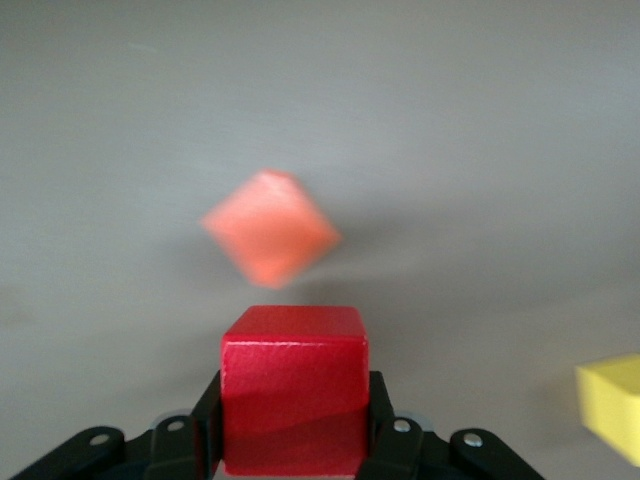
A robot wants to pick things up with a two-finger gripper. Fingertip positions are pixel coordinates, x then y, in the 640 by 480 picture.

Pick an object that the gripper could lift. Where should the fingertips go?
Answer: [[232, 264], [316, 191]]

